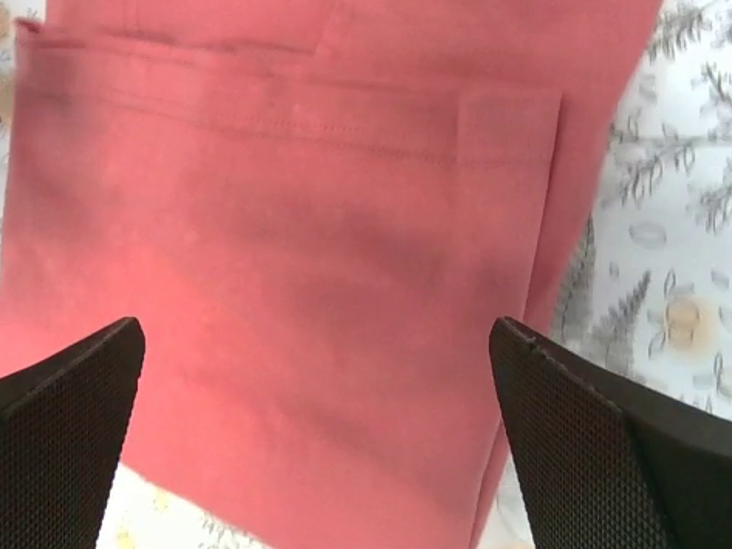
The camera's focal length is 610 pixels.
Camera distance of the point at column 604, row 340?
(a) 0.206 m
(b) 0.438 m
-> a
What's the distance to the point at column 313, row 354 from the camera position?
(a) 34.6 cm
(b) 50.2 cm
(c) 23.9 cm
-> c
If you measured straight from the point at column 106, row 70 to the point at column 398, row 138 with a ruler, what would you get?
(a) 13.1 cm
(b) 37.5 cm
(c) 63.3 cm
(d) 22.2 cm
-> a
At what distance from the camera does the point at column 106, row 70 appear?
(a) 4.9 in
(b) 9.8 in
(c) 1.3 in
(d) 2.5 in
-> b
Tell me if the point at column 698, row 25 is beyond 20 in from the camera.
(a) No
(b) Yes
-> a
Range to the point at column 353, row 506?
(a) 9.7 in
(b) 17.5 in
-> a
